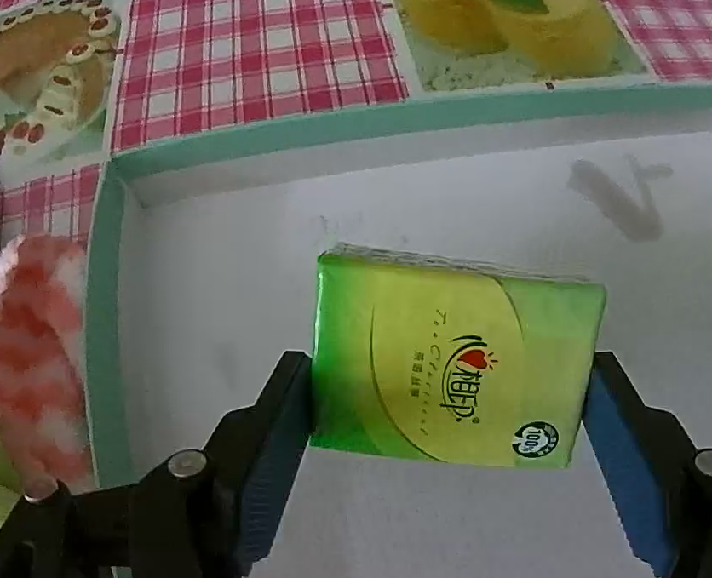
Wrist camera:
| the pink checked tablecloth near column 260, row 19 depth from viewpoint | 21 centimetres. |
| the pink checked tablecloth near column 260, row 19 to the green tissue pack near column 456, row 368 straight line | 18 centimetres. |
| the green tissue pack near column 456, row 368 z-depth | 11 centimetres. |
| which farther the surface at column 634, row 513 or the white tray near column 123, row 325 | The white tray near column 123, row 325. |
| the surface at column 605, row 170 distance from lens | 18 centimetres. |
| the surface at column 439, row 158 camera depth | 18 centimetres. |
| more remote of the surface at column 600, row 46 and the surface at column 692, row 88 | The surface at column 600, row 46. |
